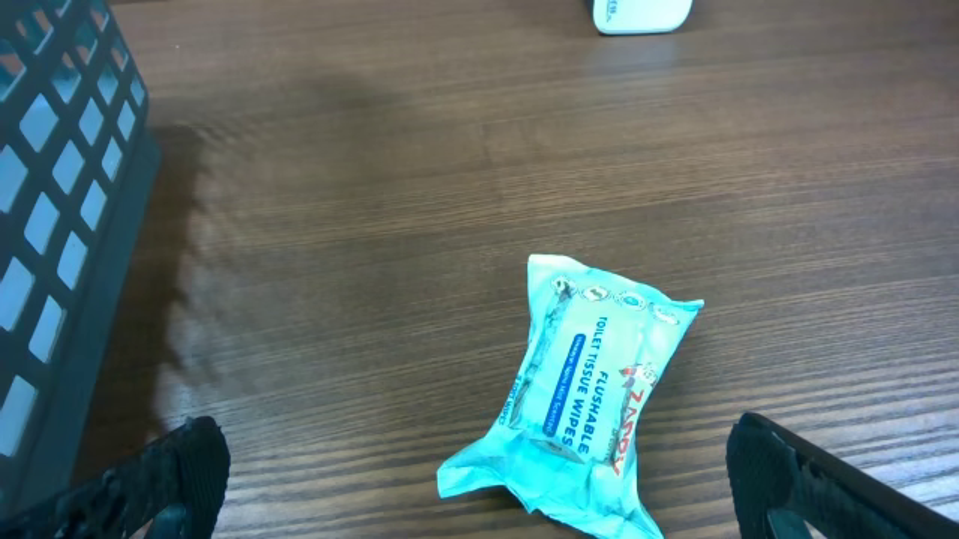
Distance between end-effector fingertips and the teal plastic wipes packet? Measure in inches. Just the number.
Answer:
3.4
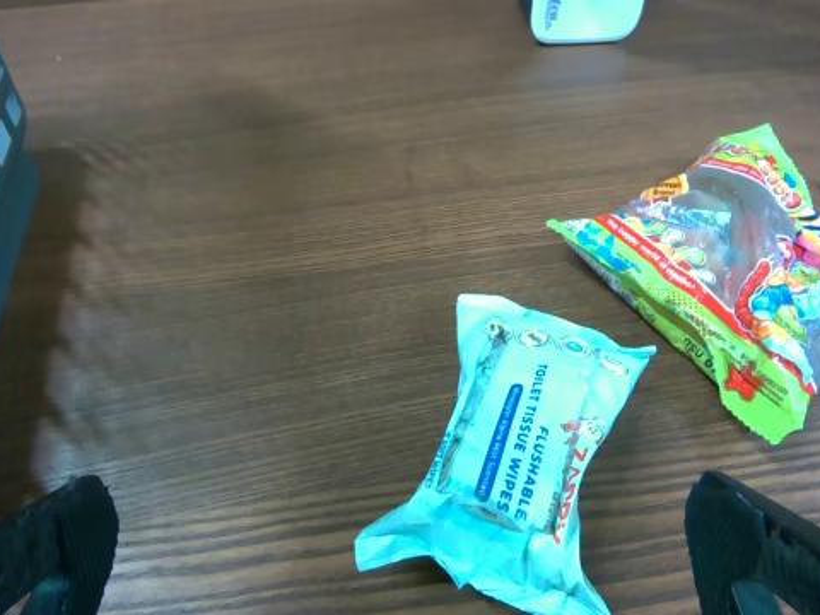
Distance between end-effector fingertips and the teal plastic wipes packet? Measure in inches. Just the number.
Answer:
3.4
